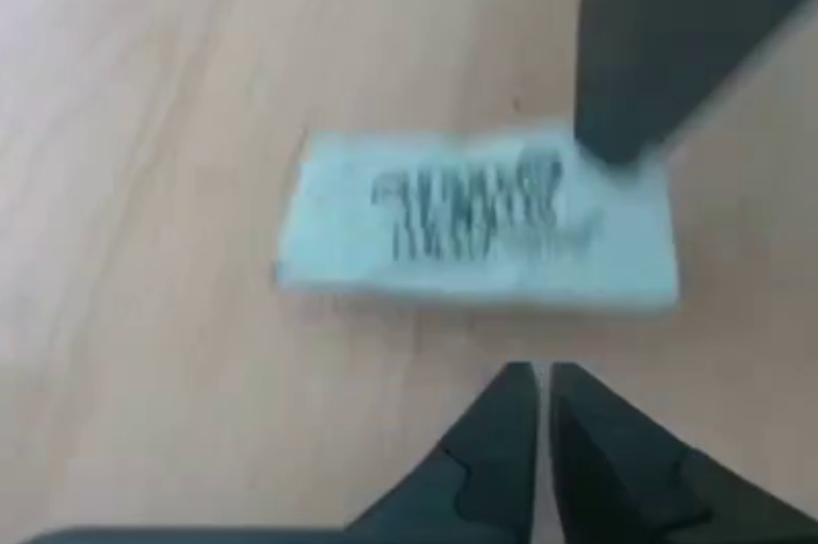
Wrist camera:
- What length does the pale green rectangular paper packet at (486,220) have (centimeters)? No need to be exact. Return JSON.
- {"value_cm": 6}
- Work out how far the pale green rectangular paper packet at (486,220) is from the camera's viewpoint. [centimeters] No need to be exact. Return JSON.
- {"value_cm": 11}
